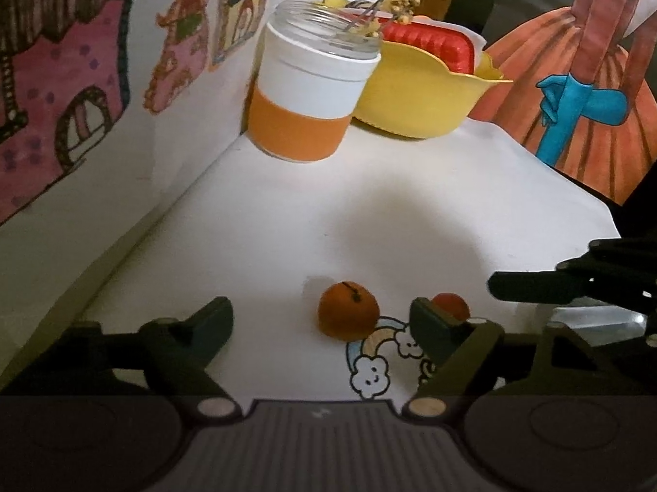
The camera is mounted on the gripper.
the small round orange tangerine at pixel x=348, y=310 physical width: 3.0 cm
